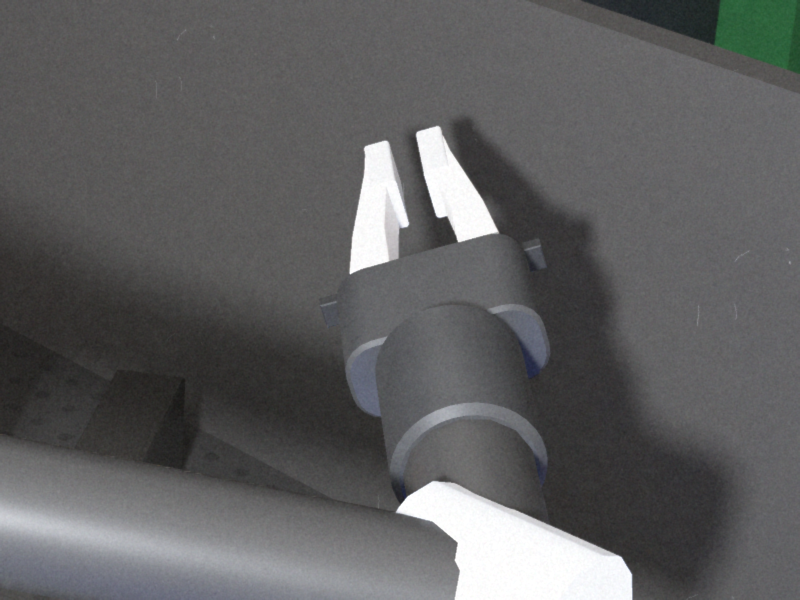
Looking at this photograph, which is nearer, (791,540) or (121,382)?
(791,540)

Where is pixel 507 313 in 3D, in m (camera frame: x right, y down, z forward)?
(0.038, 0.005, 0.845)

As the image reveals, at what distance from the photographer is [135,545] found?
692 mm

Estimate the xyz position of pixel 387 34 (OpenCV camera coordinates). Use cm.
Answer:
(-0.6, -12.2, 108.8)

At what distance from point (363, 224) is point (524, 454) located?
0.588ft

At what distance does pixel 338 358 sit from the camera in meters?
1.172

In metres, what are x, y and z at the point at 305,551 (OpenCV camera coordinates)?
(-0.028, 0.074, 0.703)

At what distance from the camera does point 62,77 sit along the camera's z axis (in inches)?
49.39

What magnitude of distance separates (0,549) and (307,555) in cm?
9.0

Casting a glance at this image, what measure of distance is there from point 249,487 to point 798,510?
363mm

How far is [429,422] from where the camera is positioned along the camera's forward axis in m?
0.785

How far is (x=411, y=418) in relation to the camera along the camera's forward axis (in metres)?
0.791

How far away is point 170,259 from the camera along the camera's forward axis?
1.237m

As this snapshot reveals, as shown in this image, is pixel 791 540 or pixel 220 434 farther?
pixel 220 434

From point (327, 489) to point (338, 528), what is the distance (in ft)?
1.630

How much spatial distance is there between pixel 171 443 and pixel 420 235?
6.79 inches

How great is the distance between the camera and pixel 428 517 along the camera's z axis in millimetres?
728

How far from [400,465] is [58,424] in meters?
0.496

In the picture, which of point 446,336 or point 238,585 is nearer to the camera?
point 238,585

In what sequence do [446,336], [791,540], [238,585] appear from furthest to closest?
[791,540] > [446,336] > [238,585]

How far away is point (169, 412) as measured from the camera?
3.808 feet

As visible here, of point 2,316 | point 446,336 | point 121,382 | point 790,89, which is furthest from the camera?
point 2,316

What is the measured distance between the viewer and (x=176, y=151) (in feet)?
3.969
